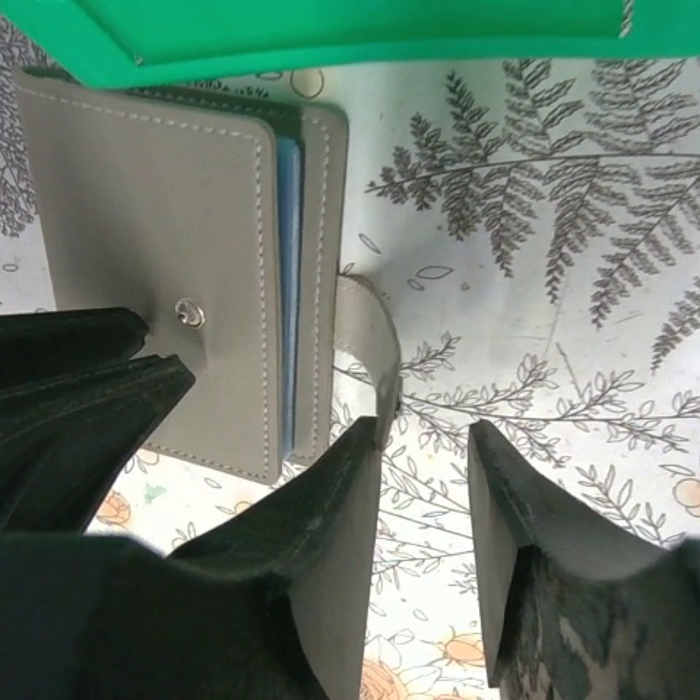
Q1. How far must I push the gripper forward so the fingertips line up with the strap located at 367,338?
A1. I'd say 3.2 centimetres.

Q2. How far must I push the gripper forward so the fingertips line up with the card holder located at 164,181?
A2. I'd say 4.4 centimetres.

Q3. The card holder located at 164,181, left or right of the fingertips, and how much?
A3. Best guess: 6.1 centimetres left.

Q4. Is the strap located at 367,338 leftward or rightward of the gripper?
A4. The answer is left.

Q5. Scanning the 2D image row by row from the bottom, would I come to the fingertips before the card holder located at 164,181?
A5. Yes.

